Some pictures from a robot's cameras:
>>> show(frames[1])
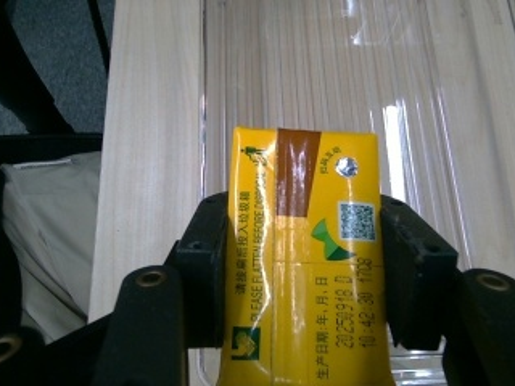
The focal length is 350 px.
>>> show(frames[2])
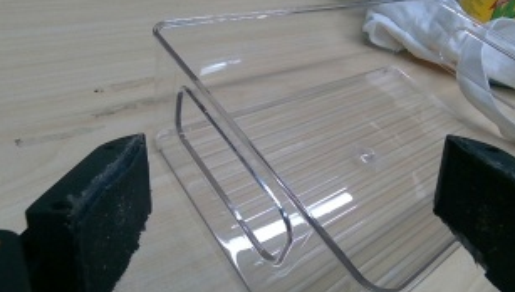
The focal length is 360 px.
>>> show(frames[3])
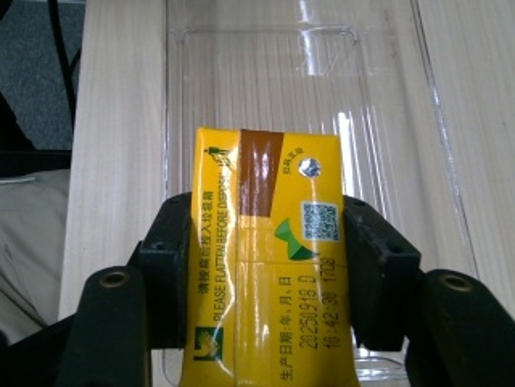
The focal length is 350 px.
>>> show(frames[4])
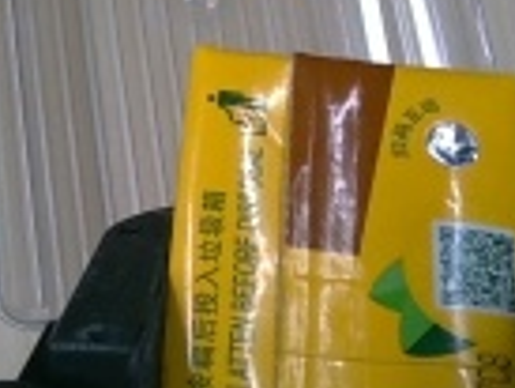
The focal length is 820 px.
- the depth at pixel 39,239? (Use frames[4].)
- approx. 29.5 cm
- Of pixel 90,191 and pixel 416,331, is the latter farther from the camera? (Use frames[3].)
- no
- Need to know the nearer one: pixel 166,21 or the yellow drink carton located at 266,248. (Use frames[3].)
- the yellow drink carton located at 266,248
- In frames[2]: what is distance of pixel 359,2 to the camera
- approx. 40.0 cm
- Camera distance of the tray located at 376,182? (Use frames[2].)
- approx. 25.0 cm
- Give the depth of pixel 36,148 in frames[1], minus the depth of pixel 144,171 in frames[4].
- 12.3 cm
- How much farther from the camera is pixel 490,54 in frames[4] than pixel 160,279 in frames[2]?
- 16.6 cm
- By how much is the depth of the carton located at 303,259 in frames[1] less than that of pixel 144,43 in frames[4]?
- 25.0 cm
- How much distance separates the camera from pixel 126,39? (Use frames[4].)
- approx. 32.3 cm
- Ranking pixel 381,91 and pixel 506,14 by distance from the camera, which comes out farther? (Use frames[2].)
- pixel 506,14
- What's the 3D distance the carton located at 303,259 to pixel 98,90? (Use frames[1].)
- approx. 101.6 cm
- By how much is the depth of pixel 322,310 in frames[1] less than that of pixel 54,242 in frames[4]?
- 22.4 cm
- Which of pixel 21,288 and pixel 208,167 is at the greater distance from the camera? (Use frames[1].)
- pixel 21,288
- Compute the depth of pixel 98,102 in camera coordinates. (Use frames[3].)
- approx. 26.2 cm
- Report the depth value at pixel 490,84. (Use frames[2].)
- approx. 38.0 cm
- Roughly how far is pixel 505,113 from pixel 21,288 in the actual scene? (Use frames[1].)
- approx. 39.6 cm
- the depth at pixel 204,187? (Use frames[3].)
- approx. 7.9 cm
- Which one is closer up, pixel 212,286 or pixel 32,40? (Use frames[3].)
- pixel 212,286
